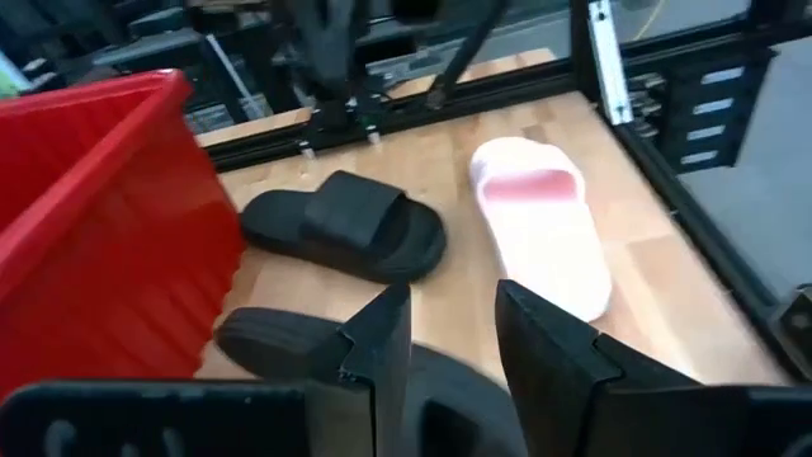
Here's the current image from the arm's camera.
> Once the image is turned upside down by a half-turn rotation, is the black slide at 353,227 on the left or right of the resting pink slide at 525,177?
Right
> If I put my fingers on the left side of the resting pink slide at 525,177, from the camera's view, are they between the resting pink slide at 525,177 and the black slide at 353,227?
Yes
